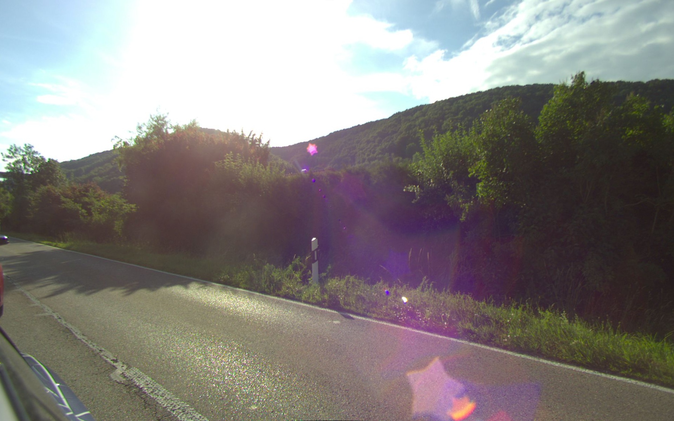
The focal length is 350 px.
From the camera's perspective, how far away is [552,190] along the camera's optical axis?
20.2 feet

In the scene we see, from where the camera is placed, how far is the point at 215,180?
50.9 ft

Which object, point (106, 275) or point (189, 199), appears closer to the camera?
point (106, 275)

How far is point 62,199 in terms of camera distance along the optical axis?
2545 cm

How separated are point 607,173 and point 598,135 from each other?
644mm

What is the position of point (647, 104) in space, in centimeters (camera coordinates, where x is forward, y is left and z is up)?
(615, -555, 178)

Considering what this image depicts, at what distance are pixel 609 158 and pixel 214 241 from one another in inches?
615

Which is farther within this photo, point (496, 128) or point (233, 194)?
point (233, 194)

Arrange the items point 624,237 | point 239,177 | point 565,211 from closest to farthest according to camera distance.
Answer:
point 624,237 → point 565,211 → point 239,177

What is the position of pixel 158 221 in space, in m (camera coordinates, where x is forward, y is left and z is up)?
(18.67, 9.26, -0.63)

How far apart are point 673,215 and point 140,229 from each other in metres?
21.4

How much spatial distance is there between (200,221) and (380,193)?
34.8 feet

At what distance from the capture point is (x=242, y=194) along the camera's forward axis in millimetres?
14129

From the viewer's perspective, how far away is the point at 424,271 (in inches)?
385

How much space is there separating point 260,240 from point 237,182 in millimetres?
2673

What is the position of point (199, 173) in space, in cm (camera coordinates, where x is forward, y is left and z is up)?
(1877, 708, 186)

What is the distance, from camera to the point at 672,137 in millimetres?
5532

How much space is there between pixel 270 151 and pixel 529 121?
72.7ft

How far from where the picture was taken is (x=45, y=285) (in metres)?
7.79

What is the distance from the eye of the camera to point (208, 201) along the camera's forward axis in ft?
51.9

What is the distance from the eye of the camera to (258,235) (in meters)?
14.7

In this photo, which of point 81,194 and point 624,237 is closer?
point 624,237

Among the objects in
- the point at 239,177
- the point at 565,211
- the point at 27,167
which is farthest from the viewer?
the point at 27,167
